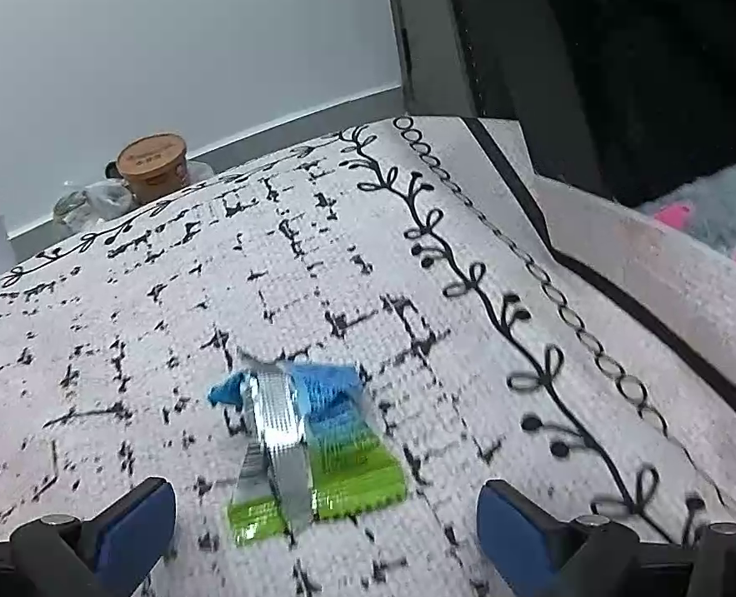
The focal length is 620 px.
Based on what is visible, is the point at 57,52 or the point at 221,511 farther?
the point at 57,52

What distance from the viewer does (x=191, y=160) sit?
1251 mm

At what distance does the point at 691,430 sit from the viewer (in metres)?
0.152

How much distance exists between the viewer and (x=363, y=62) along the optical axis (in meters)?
1.309

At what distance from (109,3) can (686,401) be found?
3.930 feet

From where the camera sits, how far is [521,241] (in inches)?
9.68

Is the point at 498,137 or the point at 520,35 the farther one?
the point at 498,137

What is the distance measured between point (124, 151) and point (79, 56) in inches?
8.59

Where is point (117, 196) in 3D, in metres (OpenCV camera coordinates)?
(-0.466, -0.197, 1.091)

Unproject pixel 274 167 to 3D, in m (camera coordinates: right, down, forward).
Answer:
(-0.046, -0.065, 0.303)

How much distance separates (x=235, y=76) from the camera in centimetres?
121.6

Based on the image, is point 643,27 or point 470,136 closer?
point 643,27

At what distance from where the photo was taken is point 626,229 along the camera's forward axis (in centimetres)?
19.4

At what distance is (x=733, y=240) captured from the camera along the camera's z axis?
16.4 cm

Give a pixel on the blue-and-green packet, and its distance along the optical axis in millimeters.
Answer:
[304,449], 159 millimeters

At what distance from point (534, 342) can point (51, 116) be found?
47.44 inches

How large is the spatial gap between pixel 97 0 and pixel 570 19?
1.114m

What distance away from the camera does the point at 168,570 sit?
152 mm
